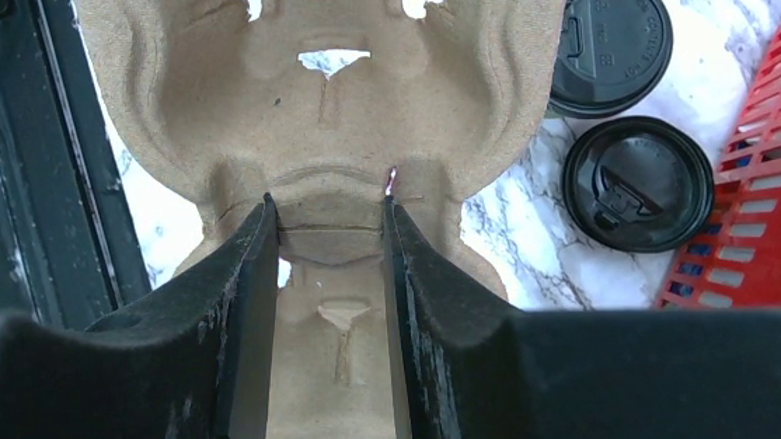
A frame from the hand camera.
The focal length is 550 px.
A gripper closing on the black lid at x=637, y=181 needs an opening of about 9.6 centimeters.
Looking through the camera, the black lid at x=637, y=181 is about 37.6 centimeters away.
